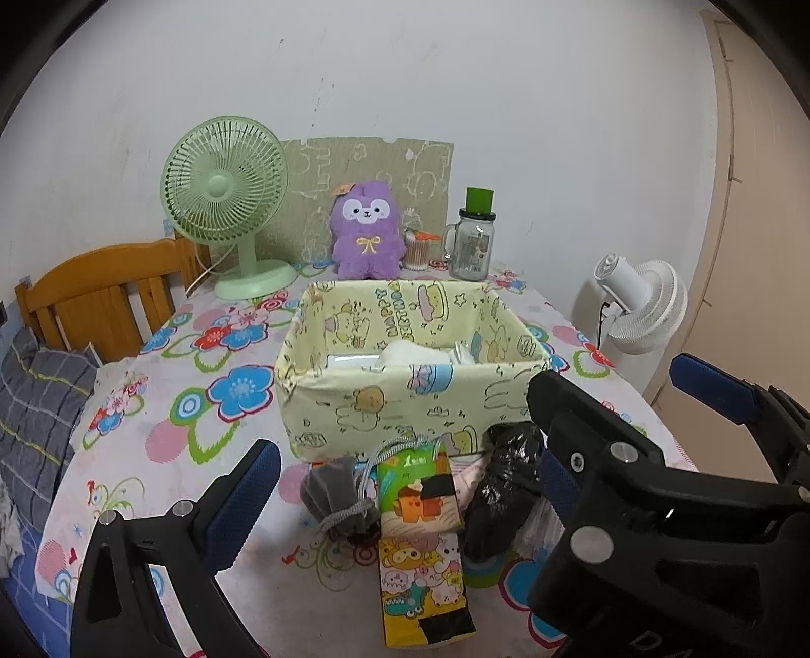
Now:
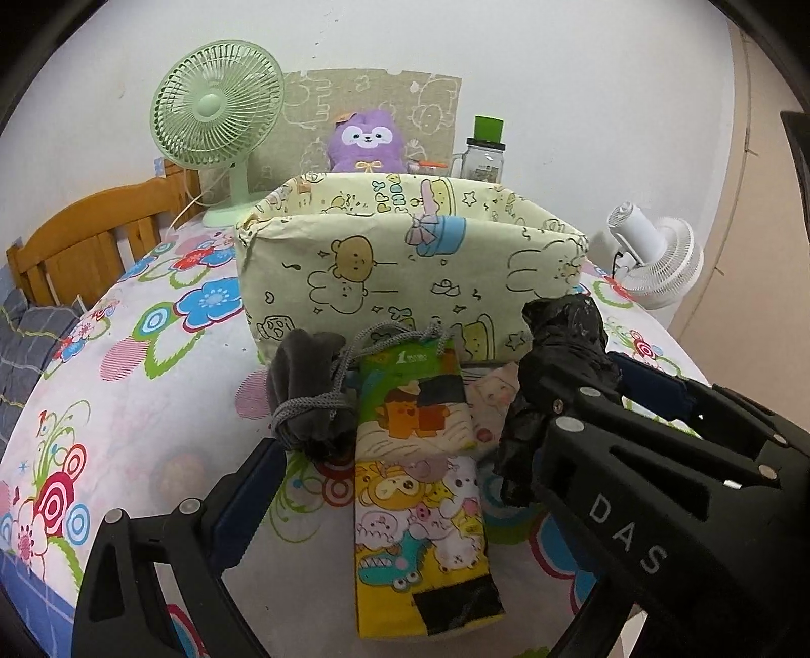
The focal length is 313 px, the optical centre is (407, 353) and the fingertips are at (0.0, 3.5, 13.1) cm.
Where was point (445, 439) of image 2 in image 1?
[441, 522]
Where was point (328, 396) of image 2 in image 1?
[359, 504]
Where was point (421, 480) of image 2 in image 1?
[422, 550]
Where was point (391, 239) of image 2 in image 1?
[397, 386]
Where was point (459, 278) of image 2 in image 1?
[448, 405]
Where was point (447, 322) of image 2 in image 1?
[440, 432]
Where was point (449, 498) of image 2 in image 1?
[440, 561]
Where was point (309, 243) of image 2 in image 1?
[336, 391]
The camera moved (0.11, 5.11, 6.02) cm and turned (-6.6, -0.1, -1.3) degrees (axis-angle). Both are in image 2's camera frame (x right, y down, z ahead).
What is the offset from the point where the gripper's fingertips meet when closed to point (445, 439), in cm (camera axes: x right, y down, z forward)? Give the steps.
Same point in image 1: (441, 522)
Lens distortion: too large to triangulate
Depth: about 13.1 cm
Right of the camera = (x - centre x) * depth / focal length = (445 - 407) * 13.1 / 313 = 1.6 cm
Down from the camera = (y - centre y) * depth / focal length = (439 - 353) * 13.1 / 313 = 3.6 cm
From the fingertips = (right, down, depth) - fingertips = (1.6, 3.6, 13.1) - (0.0, 3.5, 13.1) = (1.6, 0.1, 0.0) cm
Between the fingers? yes
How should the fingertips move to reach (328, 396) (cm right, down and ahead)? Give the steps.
Same point in image 1: (359, 504)
Lens distortion: too large to triangulate
Depth: about 13.3 cm
Right of the camera: about -3.5 cm
Down from the camera: about 1.9 cm
From the fingertips = (right, down, depth) - fingertips = (-3.5, 1.9, 13.3) - (0.0, 3.5, 13.1) = (-3.5, -1.6, 0.2) cm
Between the fingers? maybe
